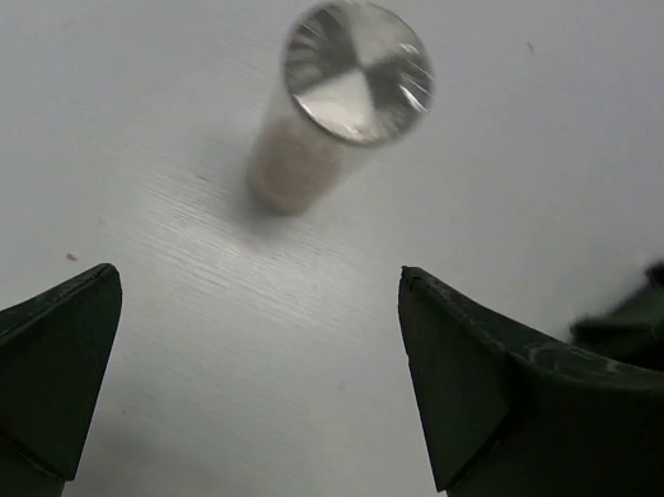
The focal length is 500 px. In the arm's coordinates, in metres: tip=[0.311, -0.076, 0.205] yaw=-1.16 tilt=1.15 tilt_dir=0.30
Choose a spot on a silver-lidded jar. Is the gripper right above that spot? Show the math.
Silver-lidded jar: pixel (342, 102)
Going straight down, the gripper lands at: (201, 315)
Gap right in the image ≈ 0.044 m
Gap up in the image ≈ 0.081 m
Image right, in the arm's axes = (cos(yaw), sin(yaw)) = (cos(-1.16), sin(-1.16)) = (0.399, -0.917)
Image up, in the arm's axes = (-sin(yaw), cos(yaw)) = (0.917, 0.399)
Move = gap right × image right + gap up × image up = 0.044 × (0.399, -0.917) + 0.081 × (0.917, 0.399) = (0.092, -0.008) m
Target = tip + move = (0.311, -0.076) + (0.092, -0.008) = (0.403, -0.084) m
Distance to move = √(0.092² + (-0.008)²) = 0.092 m
Lined up (within 0.02 m)? 0.092 ≥ 0.02, so no
